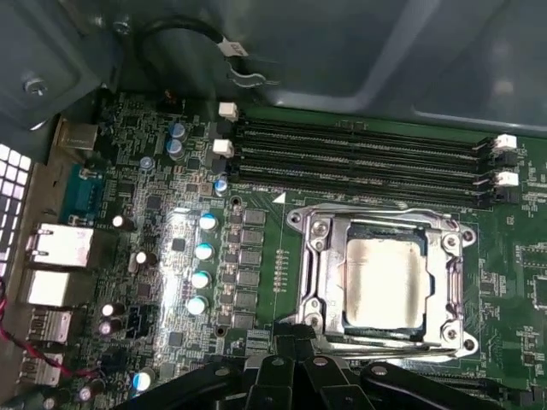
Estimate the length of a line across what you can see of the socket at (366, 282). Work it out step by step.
Physical size ≈ 8.4 cm
Endpoints: (301, 282), (461, 282)
Size in pixels = 461 - 301 = 160 px
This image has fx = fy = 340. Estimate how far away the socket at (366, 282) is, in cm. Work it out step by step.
Distance from the camera = focal length · physical size / size in pixels = 340 · 8.4 / 160 = 17.9 cm
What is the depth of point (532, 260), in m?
0.184
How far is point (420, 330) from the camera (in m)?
0.169
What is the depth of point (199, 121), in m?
0.191
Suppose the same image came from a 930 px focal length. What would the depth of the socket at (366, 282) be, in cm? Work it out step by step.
Distance from the camera = focal length · physical size / size in pixels = 930 · 8.4 / 160 = 48.8 cm
